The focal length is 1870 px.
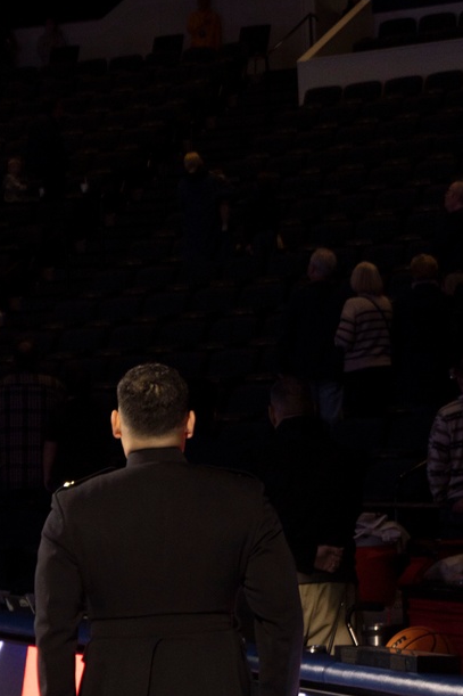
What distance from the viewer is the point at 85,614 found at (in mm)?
3892

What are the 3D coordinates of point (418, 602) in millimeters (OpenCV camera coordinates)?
(677, 922, 6839)

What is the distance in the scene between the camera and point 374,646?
5.56 meters

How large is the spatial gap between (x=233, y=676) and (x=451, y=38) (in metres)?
15.1

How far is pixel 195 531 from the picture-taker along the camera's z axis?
12.3 feet

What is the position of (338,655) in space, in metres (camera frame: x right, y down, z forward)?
(0.29, 0.82, 5.04)

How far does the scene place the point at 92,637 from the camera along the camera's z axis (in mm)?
3790

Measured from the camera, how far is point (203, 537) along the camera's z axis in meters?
3.74

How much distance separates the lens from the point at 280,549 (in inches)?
150

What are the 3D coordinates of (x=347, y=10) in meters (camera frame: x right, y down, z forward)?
(1.28, -3.73, 20.74)

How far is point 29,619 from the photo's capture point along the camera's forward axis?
21.0 ft

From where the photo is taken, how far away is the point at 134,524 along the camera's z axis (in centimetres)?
374

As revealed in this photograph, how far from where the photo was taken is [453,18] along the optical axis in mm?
18728
